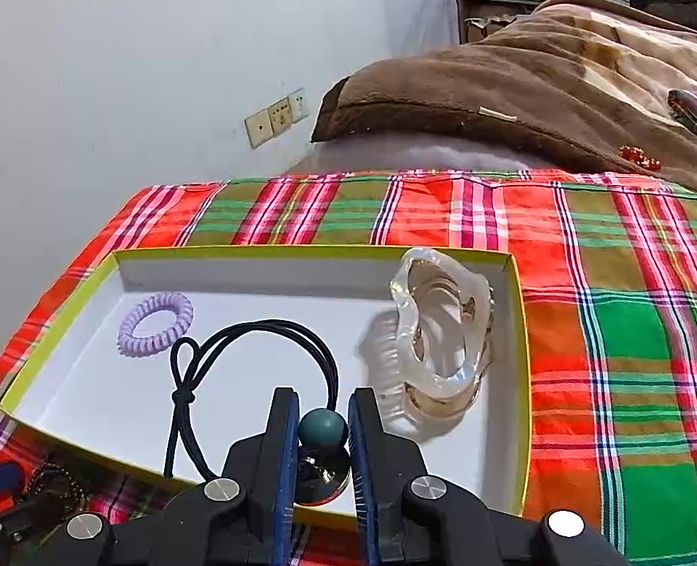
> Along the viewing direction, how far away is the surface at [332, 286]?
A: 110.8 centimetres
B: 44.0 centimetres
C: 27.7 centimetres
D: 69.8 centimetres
C
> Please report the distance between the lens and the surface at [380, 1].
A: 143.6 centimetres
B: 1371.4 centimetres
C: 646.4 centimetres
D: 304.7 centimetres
A
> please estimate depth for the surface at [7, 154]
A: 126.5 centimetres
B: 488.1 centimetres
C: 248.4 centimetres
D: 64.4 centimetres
D
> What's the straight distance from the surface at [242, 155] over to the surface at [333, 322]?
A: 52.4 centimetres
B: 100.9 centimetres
B
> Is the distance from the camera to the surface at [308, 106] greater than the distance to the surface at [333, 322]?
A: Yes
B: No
A
